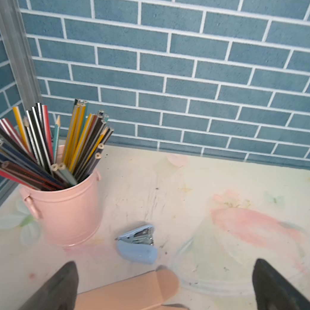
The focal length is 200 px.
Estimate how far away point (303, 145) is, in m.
0.54
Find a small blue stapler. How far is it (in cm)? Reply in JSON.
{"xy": [137, 245], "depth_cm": 29.8}
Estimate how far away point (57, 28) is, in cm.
41.6
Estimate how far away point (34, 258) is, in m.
0.29
